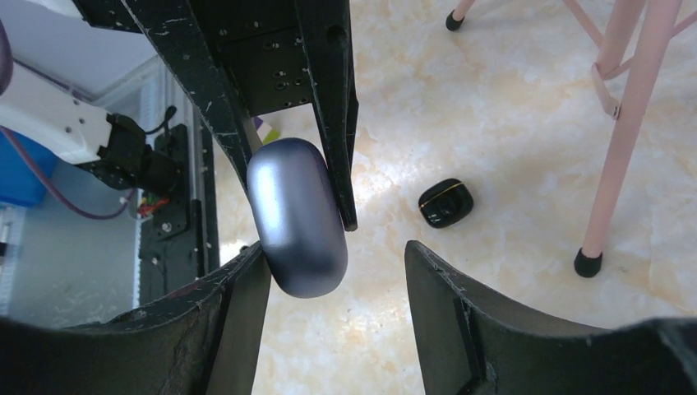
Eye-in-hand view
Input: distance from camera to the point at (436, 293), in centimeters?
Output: ~10.1 cm.
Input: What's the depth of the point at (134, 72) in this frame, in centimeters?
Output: ~72.7 cm.
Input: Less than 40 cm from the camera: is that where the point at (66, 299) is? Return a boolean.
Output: False
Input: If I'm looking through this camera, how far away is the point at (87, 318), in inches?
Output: ~22.3 in.
